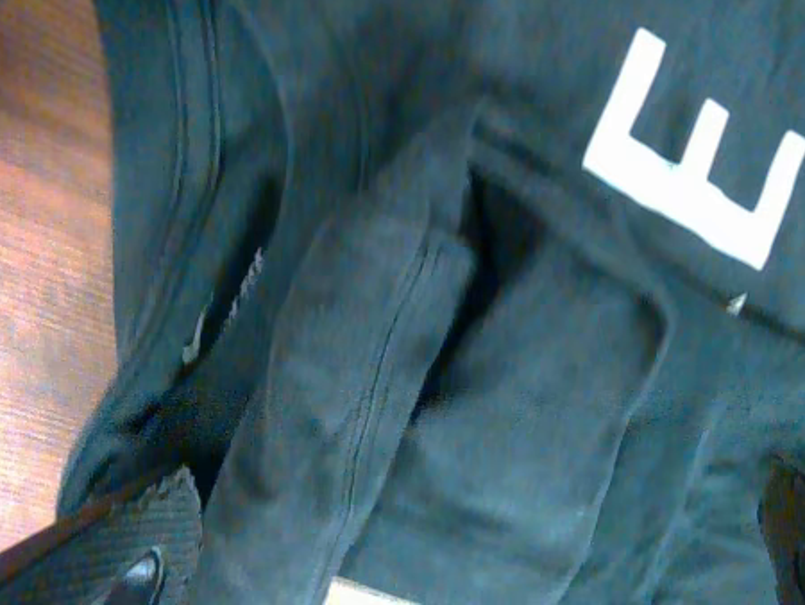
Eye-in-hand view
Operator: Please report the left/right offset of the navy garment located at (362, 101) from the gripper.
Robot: 0.035 meters left
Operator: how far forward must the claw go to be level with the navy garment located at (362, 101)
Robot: 0.105 meters
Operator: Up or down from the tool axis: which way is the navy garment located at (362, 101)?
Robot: up
